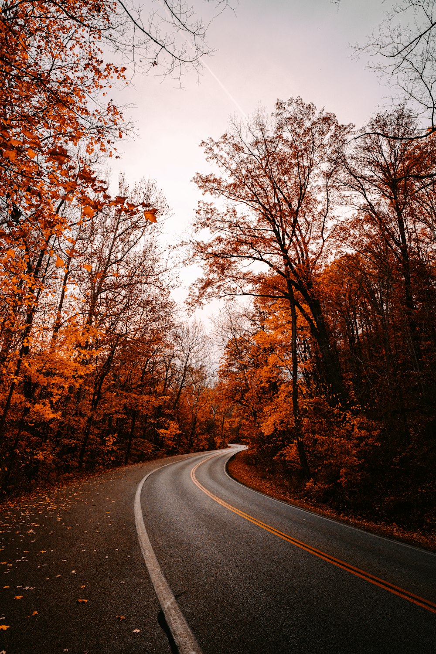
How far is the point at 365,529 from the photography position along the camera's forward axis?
24.0 feet

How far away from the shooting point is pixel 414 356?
10773 mm

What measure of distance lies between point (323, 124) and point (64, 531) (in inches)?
689

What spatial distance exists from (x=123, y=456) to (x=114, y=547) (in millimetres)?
20115

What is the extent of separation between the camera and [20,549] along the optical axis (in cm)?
464

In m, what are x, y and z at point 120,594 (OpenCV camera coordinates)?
(-1.18, 3.22, 3.39)

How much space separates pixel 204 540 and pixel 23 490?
898cm

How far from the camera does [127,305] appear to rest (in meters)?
15.5

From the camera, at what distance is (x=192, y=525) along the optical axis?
21.0 ft

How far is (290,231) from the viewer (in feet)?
47.0

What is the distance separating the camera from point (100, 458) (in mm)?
17750

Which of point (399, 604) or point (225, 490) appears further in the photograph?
point (225, 490)

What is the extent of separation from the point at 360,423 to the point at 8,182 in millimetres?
11945

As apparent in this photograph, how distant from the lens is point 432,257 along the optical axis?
1323 centimetres

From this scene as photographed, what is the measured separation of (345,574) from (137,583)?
3.00 m

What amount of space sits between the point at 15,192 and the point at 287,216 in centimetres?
1232

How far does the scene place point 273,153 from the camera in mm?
13859

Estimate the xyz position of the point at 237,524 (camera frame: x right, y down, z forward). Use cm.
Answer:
(47, 467, 667)

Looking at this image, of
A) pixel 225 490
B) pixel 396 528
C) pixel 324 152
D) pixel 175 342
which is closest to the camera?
pixel 396 528

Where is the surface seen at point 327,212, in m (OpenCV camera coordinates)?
(5.49, -5.71, 14.10)

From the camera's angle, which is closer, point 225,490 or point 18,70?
point 18,70

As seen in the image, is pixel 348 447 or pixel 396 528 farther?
pixel 348 447

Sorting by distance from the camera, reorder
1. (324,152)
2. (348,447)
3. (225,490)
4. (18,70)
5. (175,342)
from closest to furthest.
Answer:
1. (18,70)
2. (348,447)
3. (225,490)
4. (324,152)
5. (175,342)
